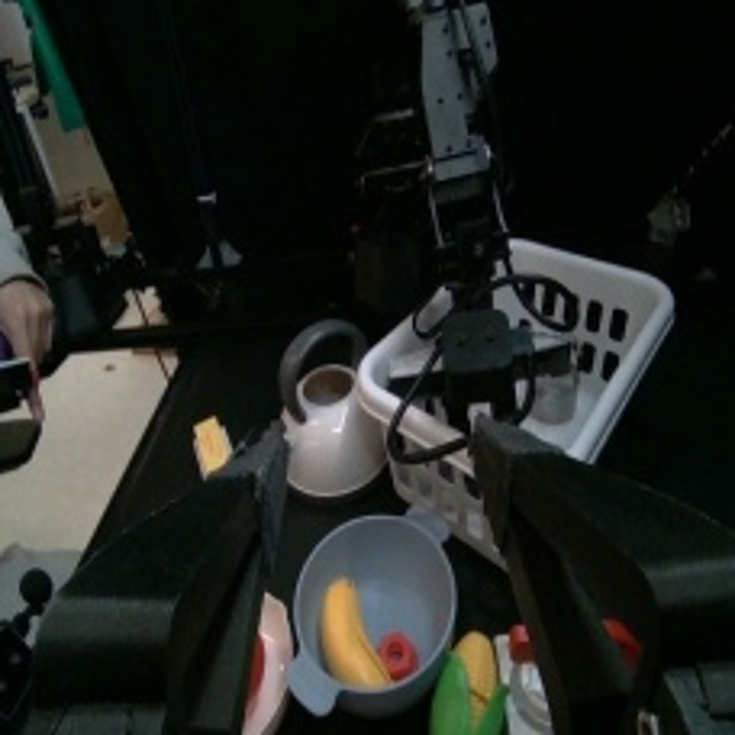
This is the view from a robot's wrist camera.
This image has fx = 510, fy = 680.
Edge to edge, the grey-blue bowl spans 12.1 cm.
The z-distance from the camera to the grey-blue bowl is 43.1 cm.
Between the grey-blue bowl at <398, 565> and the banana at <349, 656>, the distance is 8.2 cm.
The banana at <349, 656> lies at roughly 36.9 cm from the camera.
